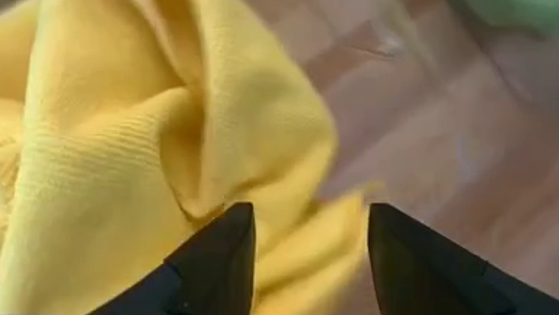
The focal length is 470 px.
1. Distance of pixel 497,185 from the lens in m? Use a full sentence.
Pixel 497,185 has a depth from the camera of 0.294m.
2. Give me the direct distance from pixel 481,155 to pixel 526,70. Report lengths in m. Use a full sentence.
The estimated distance from pixel 526,70 to pixel 481,155 is 0.062m.
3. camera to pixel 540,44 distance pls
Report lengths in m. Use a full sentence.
The distance between the lens and pixel 540,44 is 0.297m.
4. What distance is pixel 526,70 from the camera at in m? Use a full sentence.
Pixel 526,70 sits 0.296m from the camera.
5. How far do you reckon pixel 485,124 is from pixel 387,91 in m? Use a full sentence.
The Euclidean distance from pixel 485,124 to pixel 387,91 measures 0.070m.
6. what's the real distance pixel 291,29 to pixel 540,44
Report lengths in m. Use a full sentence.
The distance separating pixel 291,29 and pixel 540,44 is roughly 0.165m.
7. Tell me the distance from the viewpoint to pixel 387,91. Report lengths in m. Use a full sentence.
Looking through the camera, pixel 387,91 is about 0.271m away.
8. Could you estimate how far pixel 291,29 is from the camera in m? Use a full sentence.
The camera is separated from pixel 291,29 by 0.253m.
